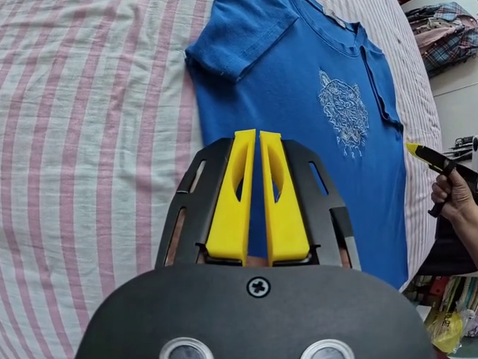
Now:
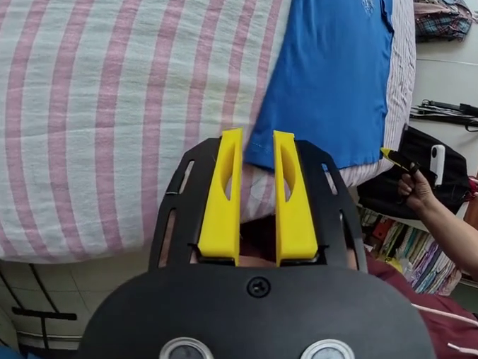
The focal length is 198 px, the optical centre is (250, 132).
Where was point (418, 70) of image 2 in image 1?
[440, 107]
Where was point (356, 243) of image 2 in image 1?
on the gripper
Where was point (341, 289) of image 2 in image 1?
on the gripper
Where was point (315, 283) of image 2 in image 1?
on the gripper
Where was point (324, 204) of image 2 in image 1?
on the gripper
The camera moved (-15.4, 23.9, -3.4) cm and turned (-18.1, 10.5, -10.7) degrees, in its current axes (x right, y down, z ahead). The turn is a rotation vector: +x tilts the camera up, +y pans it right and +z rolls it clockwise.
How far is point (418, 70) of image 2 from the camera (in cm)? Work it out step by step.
In image 1: (440, 107)
Lens distortion: too large to triangulate
Depth by eye ≈ 135.0 cm
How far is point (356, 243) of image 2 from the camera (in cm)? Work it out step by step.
In image 1: it moves with the camera, so can't triangulate
Depth by eye ≈ 6.1 cm
